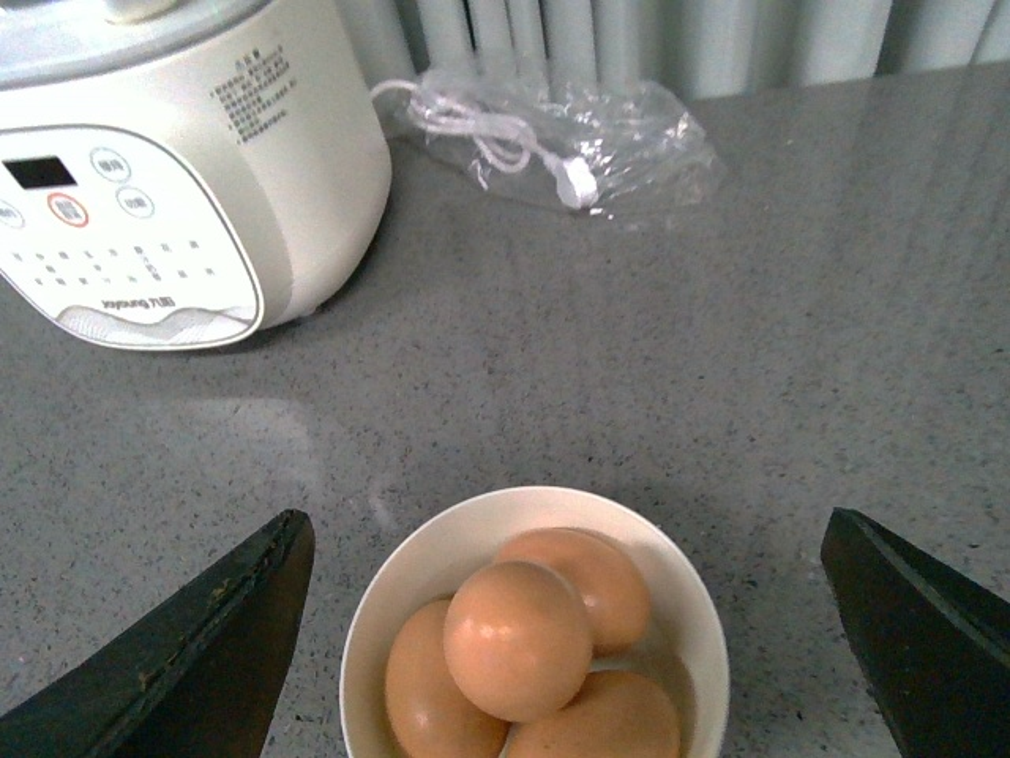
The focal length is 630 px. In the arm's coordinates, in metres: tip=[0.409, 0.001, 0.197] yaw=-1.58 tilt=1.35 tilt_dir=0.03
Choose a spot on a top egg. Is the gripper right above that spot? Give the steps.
Top egg: at (515, 637)
Spot straight below the gripper: (605, 745)
Error right in the picture: about -0.018 m
Error up in the picture: about 0.015 m
Picture right, in the arm's axes = (cos(yaw), sin(yaw)) = (cos(-1.58), sin(-1.58)) = (-0.009, -1.000)
Picture up, in the arm's axes = (-sin(yaw), cos(yaw)) = (1.000, -0.009)
Move = error right * picture right + error up * picture up = -0.018 * (-0.009, -1.000) + 0.015 * (1.000, -0.009) = (0.015, 0.018) m
Goal = tip + move = (0.409, 0.001) + (0.015, 0.018) = (0.424, 0.019) m
Distance to move = sqrt(0.015^2 + 0.018^2) = 0.023 m
Lined up (within 0.02 m)? 0.023 >= 0.02, so no
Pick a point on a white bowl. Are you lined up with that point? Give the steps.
White bowl: at (412, 574)
Spot straight below the gripper: (605, 745)
Error right in the picture: about -0.061 m
Error up in the picture: about 0.057 m
Picture right, in the arm's axes = (cos(yaw), sin(yaw)) = (cos(-1.58), sin(-1.58)) = (-0.009, -1.000)
Picture up, in the arm's axes = (-sin(yaw), cos(yaw)) = (1.000, -0.009)
Move = error right * picture right + error up * picture up = -0.061 * (-0.009, -1.000) + 0.057 * (1.000, -0.009) = (0.058, 0.060) m
Goal = tip + move = (0.409, 0.001) + (0.058, 0.060) = (0.467, 0.061) m
Distance to move = sqrt(0.058^2 + 0.060^2) = 0.083 m
Lined up (within 0.02 m)? 0.083 >= 0.02, so no
